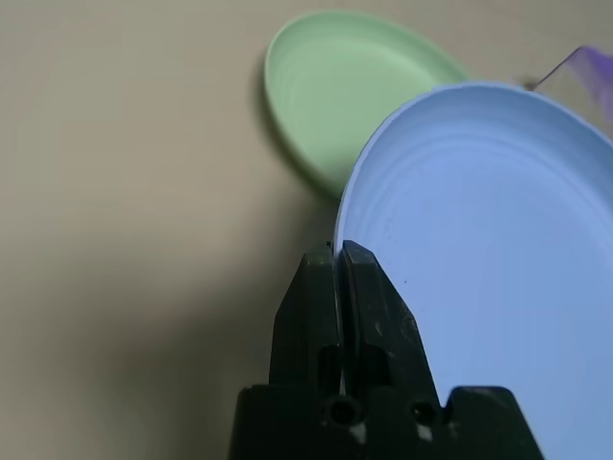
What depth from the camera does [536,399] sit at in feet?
0.495

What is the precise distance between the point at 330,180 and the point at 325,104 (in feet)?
0.248

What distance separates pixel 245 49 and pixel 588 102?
0.998 ft

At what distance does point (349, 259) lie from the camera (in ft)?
0.346

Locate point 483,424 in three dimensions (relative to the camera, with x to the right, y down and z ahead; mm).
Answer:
(29, 32, 61)

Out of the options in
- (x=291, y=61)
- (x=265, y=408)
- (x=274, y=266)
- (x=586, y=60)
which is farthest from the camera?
(x=586, y=60)

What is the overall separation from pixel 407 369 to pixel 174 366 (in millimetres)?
128

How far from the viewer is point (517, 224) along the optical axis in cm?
17.6

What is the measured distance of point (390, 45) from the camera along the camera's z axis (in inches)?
12.43

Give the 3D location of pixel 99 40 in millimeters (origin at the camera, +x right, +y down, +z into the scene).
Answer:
(-130, -119, 238)

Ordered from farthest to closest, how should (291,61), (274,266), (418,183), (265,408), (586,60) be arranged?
(586,60) > (291,61) > (274,266) > (418,183) > (265,408)

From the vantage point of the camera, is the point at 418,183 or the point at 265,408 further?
the point at 418,183

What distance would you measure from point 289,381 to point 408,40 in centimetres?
32.1

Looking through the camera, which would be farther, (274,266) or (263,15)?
(263,15)

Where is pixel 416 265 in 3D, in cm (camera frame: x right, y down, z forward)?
(4.4, 1.4, 15.2)

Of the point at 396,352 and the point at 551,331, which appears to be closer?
the point at 396,352

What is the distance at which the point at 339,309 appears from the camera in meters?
0.089

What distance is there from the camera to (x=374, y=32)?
313mm

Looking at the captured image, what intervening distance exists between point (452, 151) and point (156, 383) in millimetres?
165

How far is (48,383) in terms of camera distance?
150 millimetres

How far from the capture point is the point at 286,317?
0.087 metres

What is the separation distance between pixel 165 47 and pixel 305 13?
12.8 centimetres

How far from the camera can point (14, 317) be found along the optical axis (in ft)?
0.514
